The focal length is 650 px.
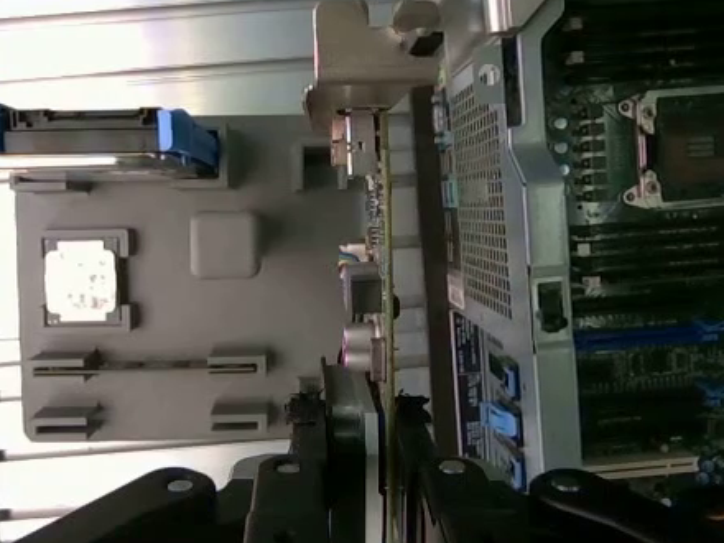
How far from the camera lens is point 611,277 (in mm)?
414

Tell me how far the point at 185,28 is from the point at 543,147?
0.253 meters

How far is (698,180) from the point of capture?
0.414 metres

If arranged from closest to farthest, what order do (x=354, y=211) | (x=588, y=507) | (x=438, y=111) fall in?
(x=588, y=507) → (x=438, y=111) → (x=354, y=211)

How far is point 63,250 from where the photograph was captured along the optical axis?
1.272ft

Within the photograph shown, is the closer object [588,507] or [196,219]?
[588,507]

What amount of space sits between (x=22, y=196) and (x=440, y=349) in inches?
11.12

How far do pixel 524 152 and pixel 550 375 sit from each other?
0.298 ft

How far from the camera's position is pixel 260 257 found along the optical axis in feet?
0.914

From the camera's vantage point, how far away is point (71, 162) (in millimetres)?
259

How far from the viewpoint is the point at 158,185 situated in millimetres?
402

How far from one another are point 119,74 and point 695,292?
1.288 feet

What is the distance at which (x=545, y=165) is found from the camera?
262 millimetres

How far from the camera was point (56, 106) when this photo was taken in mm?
400

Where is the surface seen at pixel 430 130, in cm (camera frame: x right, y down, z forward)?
(4.2, -8.7, 40.0)

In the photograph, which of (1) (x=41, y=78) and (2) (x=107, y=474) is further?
(2) (x=107, y=474)

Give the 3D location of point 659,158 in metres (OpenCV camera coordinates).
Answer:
(0.185, -0.071, 0.410)
